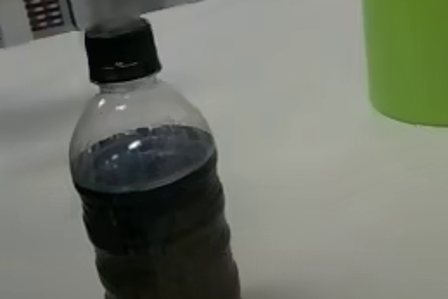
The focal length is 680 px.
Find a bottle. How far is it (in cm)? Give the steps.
Location: (149, 189)
Endpoints: (84, 216), (222, 192)
Size in the image = sqrt((222 - 84)^2 + (216 - 192)^2) = 140 px
True size: about 6.4 cm
Depth = focal length * true size / size in the image = 680 * 6.4 / 140 = 31.1 cm
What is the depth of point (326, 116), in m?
0.635
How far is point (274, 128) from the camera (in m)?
0.622
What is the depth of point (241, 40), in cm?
88.1
